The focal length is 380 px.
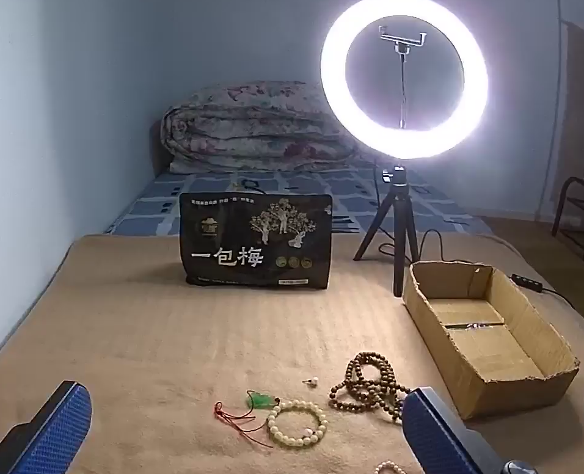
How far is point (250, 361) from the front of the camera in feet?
1.421

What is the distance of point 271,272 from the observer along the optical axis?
586mm

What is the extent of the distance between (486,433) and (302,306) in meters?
0.317

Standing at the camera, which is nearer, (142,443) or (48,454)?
(48,454)

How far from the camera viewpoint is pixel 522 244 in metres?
1.724

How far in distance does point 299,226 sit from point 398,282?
0.190 metres

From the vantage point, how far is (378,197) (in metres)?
1.128

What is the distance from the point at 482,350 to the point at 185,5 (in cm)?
171.3

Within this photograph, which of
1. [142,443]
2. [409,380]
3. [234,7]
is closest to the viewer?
[142,443]

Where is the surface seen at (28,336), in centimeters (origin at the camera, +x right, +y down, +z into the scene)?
(-37.2, 13.4, 42.6)

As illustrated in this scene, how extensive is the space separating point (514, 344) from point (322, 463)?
34.2 centimetres

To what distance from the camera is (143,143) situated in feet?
3.778

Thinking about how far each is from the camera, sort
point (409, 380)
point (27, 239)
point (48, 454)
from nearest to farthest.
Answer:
point (48, 454) < point (409, 380) < point (27, 239)

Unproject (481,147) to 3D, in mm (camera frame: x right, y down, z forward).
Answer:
(1069, -521, 1894)

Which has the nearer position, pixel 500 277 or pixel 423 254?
pixel 500 277

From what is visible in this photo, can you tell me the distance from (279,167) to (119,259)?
80.1cm

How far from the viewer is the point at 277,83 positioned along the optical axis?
1.276 meters

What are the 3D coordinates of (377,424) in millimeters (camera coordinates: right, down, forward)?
(94, 190, 349)

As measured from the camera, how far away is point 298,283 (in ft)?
1.932

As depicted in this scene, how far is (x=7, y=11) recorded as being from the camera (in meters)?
0.383

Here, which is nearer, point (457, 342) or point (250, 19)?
point (457, 342)

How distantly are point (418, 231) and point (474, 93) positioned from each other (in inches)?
16.82

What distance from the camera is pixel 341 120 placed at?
55.5 centimetres
